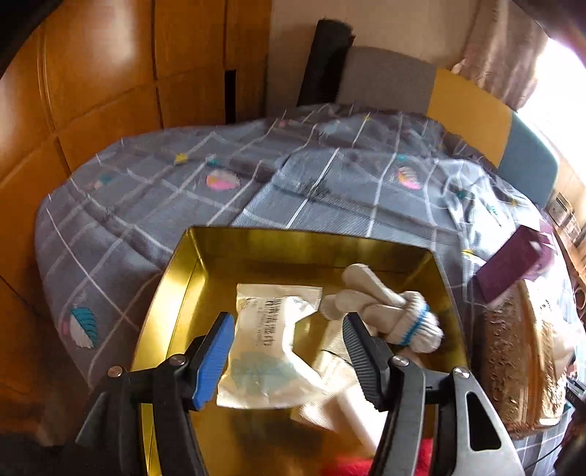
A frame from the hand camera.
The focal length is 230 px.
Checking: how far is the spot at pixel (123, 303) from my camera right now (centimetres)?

21.0 centimetres

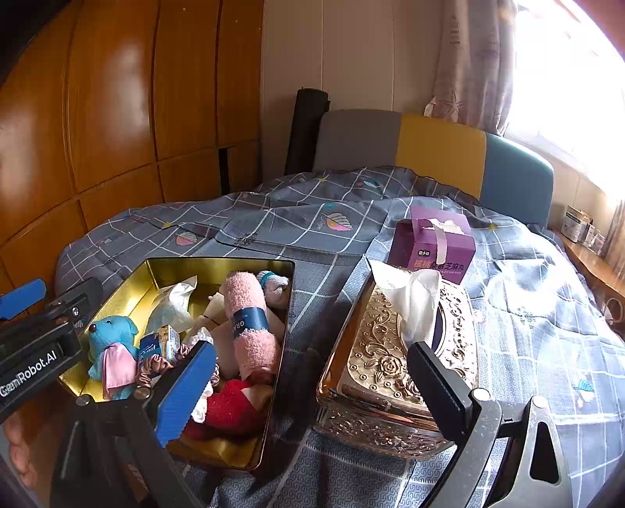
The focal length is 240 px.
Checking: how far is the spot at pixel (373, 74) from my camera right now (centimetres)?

90.7 centimetres

